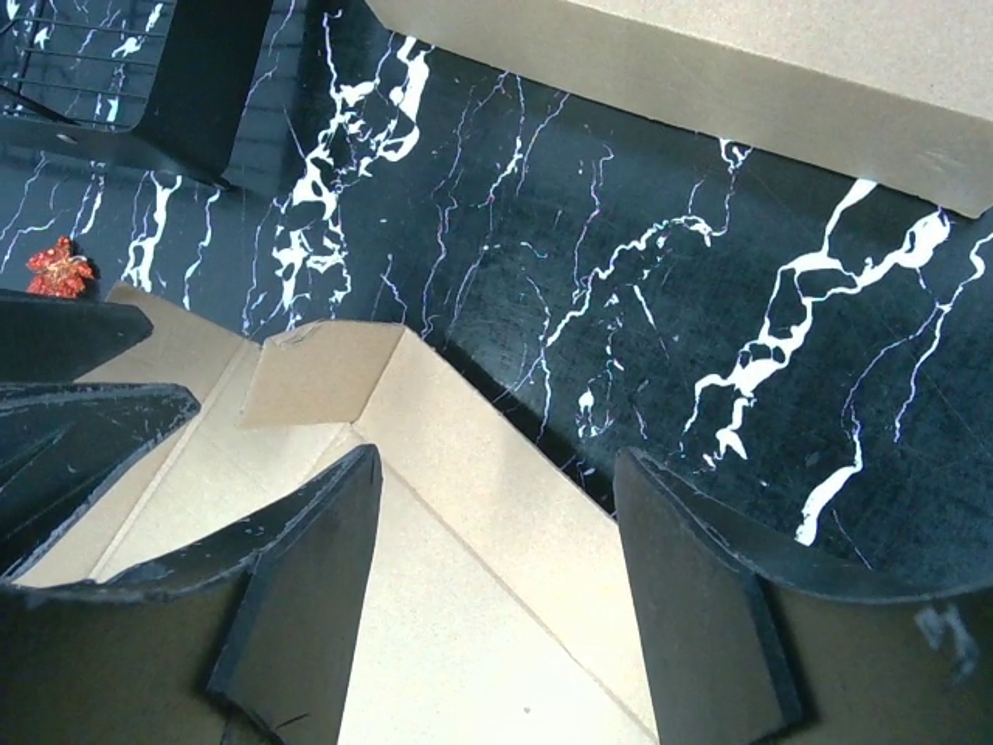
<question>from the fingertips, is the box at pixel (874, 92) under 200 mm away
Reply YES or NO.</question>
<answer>YES</answer>
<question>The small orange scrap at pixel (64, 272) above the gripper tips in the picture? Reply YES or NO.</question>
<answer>YES</answer>
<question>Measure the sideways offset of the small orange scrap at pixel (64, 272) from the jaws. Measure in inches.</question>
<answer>10.0 in left</answer>
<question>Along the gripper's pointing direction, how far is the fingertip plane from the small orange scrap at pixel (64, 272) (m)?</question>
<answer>0.193 m</answer>
